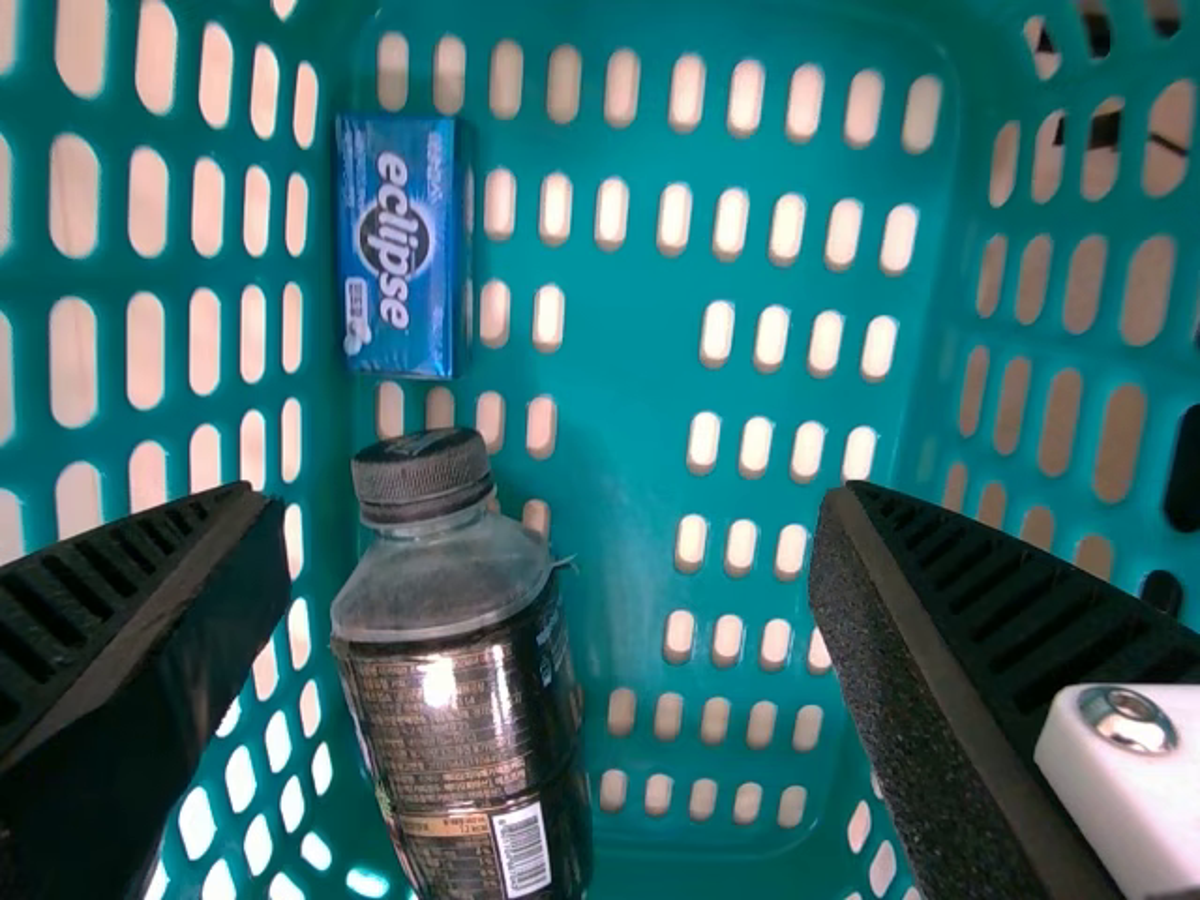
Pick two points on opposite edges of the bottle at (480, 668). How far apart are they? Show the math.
Real size: about 6.7 cm
Edges: (345, 693), (568, 653)
Size in pixels = sqrt((568 - 345)^2 + (693 - 653)^2) = 227 px
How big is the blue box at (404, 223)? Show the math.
Real size: about 7.4 cm
Edges: (404, 119), (404, 374)
Size in pixels = 374 - 119 = 255 px
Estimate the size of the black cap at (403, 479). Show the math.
Real size: about 3.8 cm
Edges: (357, 491), (488, 460)
Size in pixels = sqrt((488 - 357)^2 + (491 - 460)^2) = 135 px
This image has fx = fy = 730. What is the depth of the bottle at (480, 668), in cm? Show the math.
Depth = focal length * real size / size in pixels = 730 * 6.7 / 227 = 21.5 cm
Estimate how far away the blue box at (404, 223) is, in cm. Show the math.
Depth = focal length * real size / size in pixels = 730 * 7.4 / 255 = 21.2 cm
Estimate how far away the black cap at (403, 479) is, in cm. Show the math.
Depth = focal length * real size / size in pixels = 730 * 3.8 / 135 = 20.5 cm
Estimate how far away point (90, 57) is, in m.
0.138
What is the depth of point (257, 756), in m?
0.227
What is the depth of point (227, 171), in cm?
17.9
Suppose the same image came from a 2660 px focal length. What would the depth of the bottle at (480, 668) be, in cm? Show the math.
Depth = focal length * real size / size in pixels = 2660 * 6.7 / 227 = 78.5 cm
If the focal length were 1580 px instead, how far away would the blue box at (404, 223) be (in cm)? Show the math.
Depth = focal length * real size / size in pixels = 1580 * 7.4 / 255 = 45.9 cm
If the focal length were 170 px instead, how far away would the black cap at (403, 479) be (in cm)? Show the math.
Depth = focal length * real size / size in pixels = 170 * 3.8 / 135 = 4.8 cm
